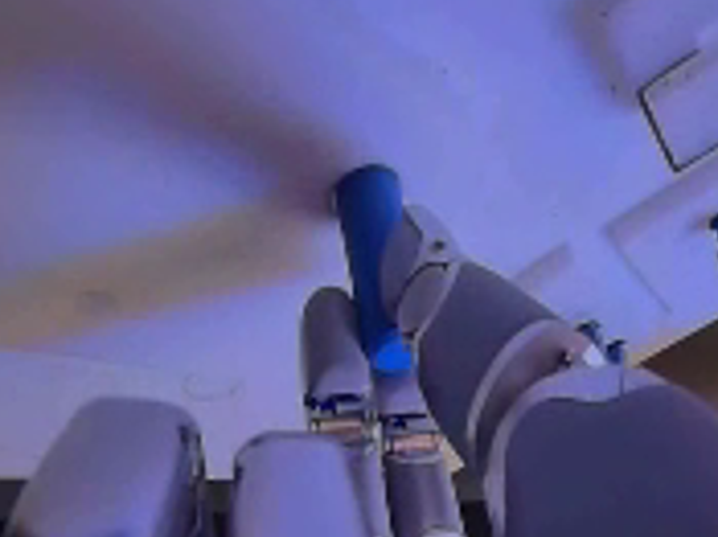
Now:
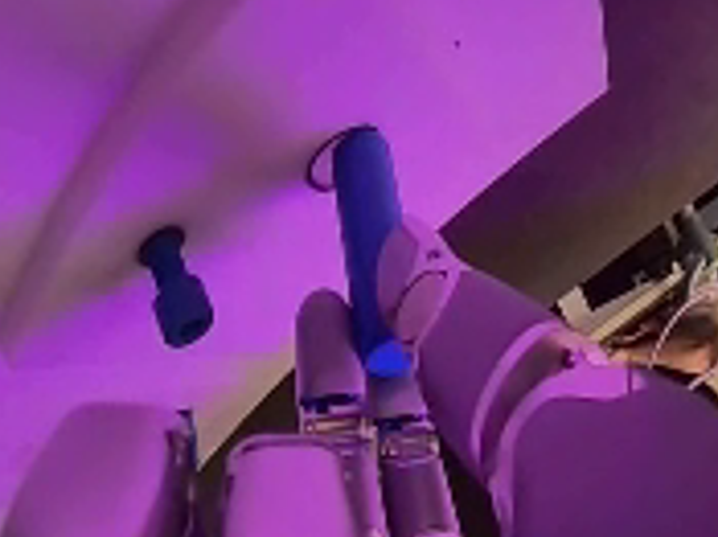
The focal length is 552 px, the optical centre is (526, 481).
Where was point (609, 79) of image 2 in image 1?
out of view
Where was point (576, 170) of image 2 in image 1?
out of view
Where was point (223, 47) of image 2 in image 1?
out of view
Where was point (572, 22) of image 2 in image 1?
out of view
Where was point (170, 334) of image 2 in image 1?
out of view
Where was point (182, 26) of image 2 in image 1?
out of view
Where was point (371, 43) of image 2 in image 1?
out of view
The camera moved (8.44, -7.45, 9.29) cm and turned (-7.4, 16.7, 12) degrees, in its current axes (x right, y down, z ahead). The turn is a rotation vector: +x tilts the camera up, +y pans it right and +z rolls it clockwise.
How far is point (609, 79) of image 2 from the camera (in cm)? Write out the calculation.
In image 1: out of view, so can't triangulate
Depth by eye ≈ 21.2 cm
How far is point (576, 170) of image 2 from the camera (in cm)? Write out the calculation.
In image 1: out of view, so can't triangulate
Depth by eye ≈ 28.7 cm
